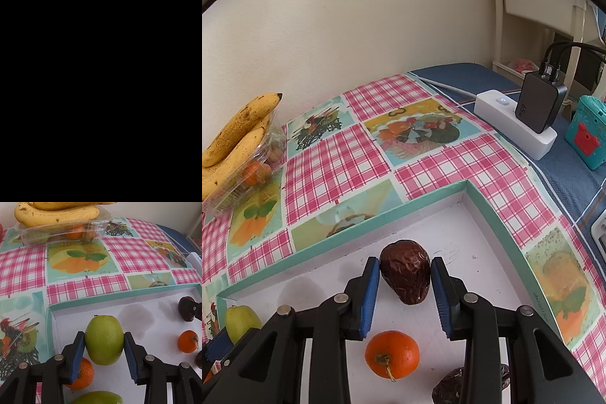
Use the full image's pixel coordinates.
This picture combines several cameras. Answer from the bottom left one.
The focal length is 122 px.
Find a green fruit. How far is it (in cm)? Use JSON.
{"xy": [104, 339], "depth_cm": 9.8}
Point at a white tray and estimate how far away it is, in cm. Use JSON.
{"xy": [89, 303], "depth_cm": 14.3}
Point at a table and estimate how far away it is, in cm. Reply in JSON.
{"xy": [17, 268], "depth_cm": 16.3}
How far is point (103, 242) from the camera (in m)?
0.235
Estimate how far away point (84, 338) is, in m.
0.109
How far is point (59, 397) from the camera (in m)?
0.043
